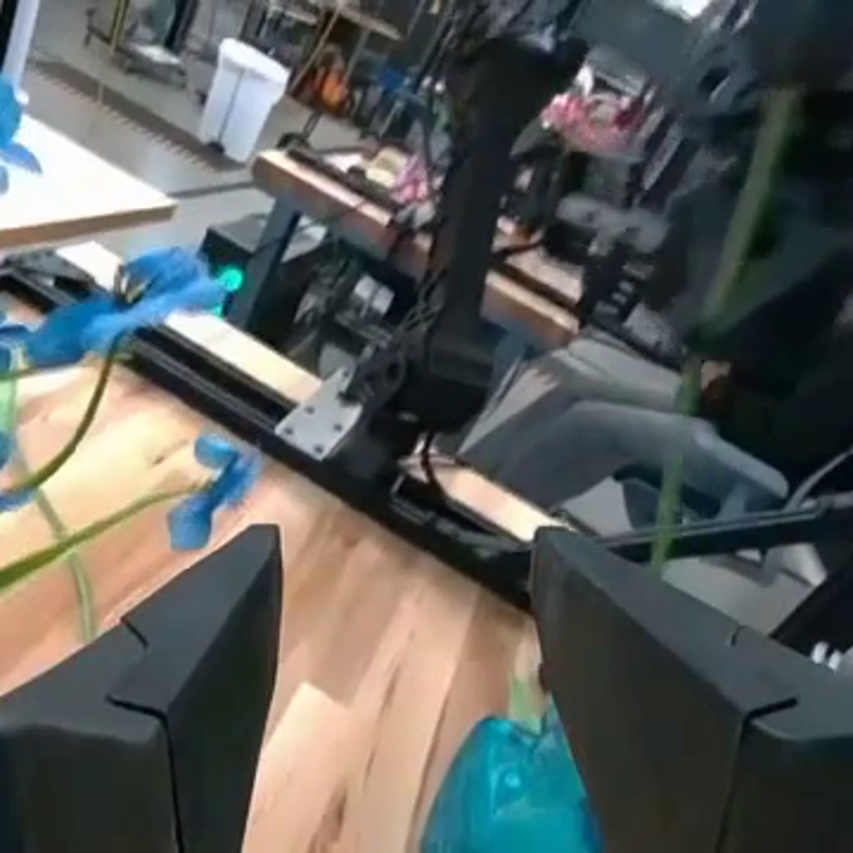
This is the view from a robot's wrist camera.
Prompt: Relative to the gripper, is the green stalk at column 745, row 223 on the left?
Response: Nope.

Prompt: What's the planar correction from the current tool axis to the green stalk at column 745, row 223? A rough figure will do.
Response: Right by 14 centimeters; up by 3 centimeters.

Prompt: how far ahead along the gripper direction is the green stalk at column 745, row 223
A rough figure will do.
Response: 20 centimeters.

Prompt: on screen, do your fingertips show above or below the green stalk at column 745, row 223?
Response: Below.

